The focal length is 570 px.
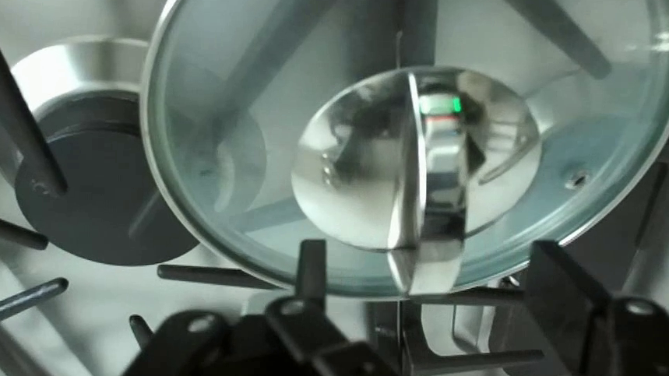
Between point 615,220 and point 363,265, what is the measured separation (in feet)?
0.387

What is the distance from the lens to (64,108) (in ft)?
0.822

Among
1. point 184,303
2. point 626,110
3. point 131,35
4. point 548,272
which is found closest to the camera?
point 548,272

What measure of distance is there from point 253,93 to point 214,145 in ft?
0.076

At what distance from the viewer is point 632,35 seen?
0.576 ft

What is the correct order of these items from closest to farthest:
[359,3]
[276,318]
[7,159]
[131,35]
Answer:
[276,318], [359,3], [131,35], [7,159]

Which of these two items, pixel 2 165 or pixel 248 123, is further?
pixel 2 165

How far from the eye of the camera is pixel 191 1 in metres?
0.158

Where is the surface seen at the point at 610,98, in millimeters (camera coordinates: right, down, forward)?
(91, -30, 193)

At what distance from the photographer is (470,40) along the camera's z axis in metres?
0.181

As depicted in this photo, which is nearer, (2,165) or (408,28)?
(408,28)

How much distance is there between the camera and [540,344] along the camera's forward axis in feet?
1.277

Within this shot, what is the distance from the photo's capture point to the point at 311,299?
0.126 metres

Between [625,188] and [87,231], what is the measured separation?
219mm

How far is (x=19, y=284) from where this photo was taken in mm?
340

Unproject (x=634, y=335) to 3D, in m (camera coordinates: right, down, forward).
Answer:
(0.056, 0.028, 0.107)

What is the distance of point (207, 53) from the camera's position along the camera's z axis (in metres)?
0.171

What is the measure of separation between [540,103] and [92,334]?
0.341 metres

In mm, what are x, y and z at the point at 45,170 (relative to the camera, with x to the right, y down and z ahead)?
(-103, -6, 202)

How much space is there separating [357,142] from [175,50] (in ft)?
0.195

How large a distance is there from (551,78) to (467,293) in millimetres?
119

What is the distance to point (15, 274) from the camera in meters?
0.333
